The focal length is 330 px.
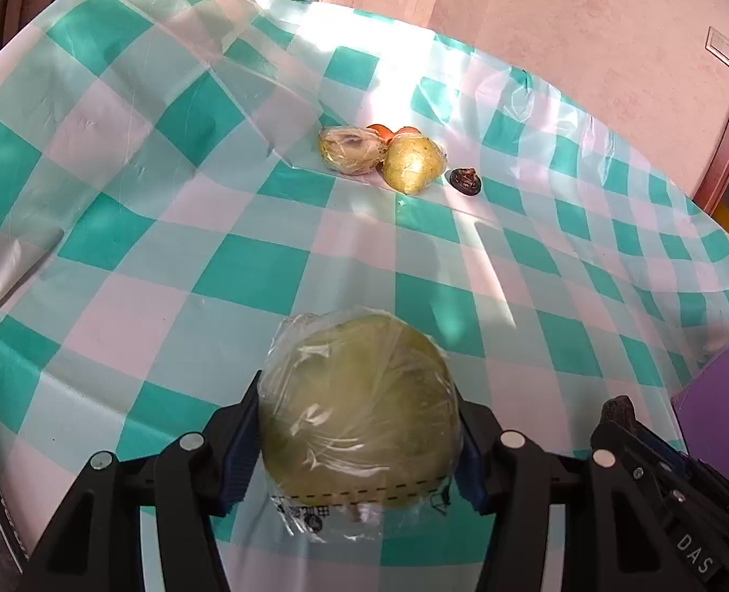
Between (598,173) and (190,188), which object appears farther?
(598,173)

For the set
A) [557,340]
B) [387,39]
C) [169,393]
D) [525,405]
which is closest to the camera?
[169,393]

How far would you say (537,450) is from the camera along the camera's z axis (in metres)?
0.070

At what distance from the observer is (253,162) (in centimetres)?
25.1

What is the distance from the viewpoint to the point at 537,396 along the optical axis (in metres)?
0.168

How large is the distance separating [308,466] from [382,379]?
3.1 cm

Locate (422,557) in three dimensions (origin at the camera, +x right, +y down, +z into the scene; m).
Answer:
(0.024, 0.103, 0.098)

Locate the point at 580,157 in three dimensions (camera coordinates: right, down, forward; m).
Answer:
(0.329, -0.208, 0.388)

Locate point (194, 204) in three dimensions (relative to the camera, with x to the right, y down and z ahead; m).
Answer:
(-0.122, -0.066, 0.209)

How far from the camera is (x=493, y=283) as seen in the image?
0.764 ft

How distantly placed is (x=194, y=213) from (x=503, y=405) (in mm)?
230

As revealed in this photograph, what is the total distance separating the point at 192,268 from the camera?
6.66 inches

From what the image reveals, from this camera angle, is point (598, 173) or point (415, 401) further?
point (598, 173)

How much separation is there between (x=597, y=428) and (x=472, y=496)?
0.108m

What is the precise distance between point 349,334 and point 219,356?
7.9 cm

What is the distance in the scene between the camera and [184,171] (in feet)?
0.674

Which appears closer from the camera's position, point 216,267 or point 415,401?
point 415,401

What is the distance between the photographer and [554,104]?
35.5 centimetres

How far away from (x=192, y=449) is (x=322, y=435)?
3.5 centimetres

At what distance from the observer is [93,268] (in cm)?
14.7

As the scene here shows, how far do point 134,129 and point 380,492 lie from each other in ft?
0.754

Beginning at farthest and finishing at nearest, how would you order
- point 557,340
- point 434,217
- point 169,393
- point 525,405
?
point 434,217 → point 557,340 → point 525,405 → point 169,393

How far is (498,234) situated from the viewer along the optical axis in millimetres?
292
